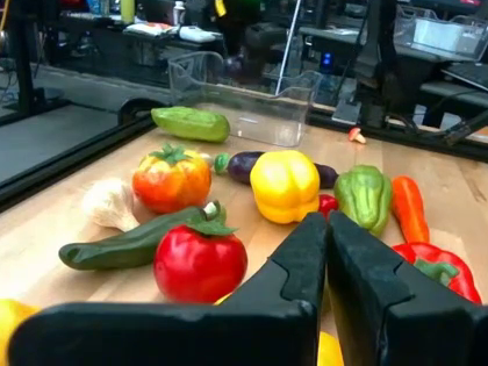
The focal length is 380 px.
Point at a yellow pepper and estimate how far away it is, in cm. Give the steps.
Position in the image: (284, 176)
Opposite edges: (282, 151), (288, 222)
Apparent span = sqrt((288 - 282)^2 + (222 - 151)^2) = 71 px
Physical span ≈ 8.1 cm
Distance from the camera = focal length * physical span / apparent span = 380 * 8.1 / 71 = 43.4 cm
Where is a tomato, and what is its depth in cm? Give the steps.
Position in the image: (173, 172)
Opposite edges: (136, 172), (208, 190)
Apparent span = sqrt((208 - 136)^2 + (190 - 172)^2) = 74 px
Physical span ≈ 7.7 cm
Distance from the camera = focal length * physical span / apparent span = 380 * 7.7 / 74 = 39.5 cm
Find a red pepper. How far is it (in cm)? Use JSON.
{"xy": [439, 263], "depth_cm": 27.2}
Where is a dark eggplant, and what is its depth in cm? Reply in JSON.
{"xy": [243, 160], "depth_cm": 48.8}
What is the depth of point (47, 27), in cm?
207.3
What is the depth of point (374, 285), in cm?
6.3
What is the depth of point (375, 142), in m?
0.739
